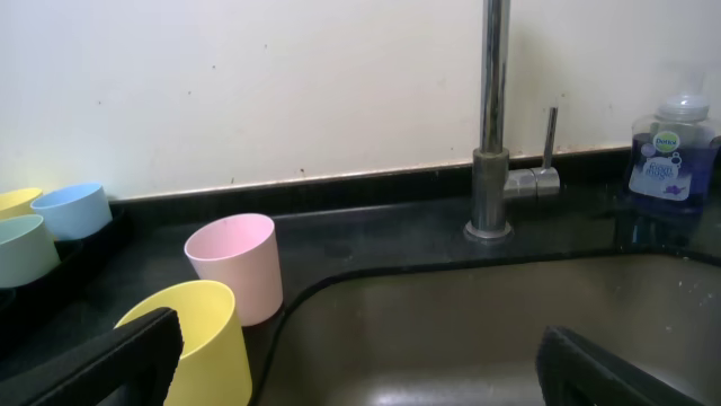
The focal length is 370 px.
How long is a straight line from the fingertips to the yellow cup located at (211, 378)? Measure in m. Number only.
0.16
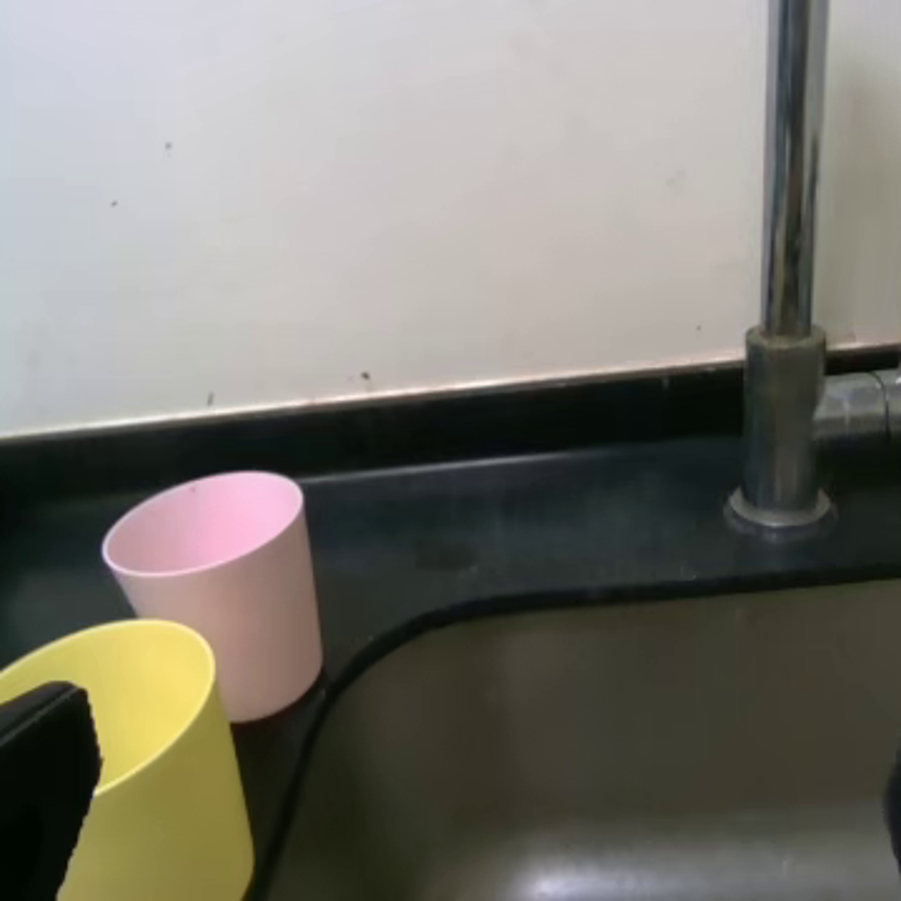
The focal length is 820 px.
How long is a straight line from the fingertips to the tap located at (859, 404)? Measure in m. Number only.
0.33
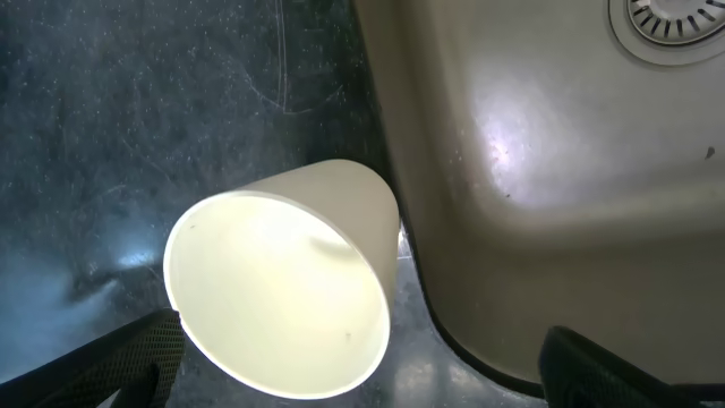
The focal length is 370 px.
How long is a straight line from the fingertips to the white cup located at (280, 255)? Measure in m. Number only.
0.08
